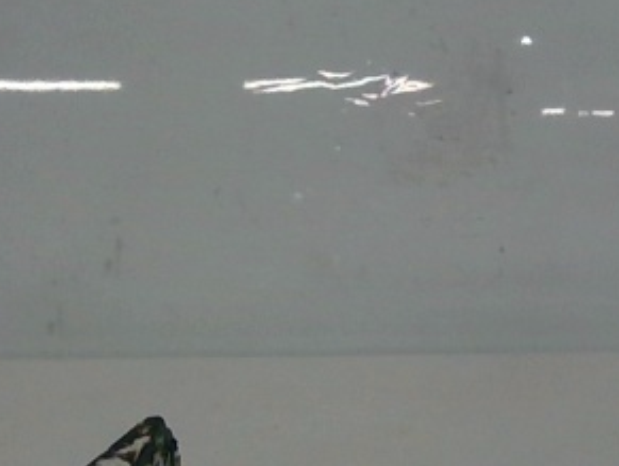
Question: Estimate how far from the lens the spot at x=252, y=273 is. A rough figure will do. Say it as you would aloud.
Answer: six hundred eighteen millimetres

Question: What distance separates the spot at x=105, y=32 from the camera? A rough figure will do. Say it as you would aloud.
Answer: six hundred two millimetres

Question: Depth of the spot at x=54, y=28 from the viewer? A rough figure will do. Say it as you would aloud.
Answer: six hundred seven millimetres

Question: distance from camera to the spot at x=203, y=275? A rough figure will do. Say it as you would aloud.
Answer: six hundred twenty-four millimetres

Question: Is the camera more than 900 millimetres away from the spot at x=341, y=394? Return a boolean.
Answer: false

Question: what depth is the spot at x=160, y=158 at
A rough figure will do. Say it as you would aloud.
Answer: six hundred twelve millimetres

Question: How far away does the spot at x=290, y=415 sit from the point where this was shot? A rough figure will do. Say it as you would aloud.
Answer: five hundred forty-seven millimetres

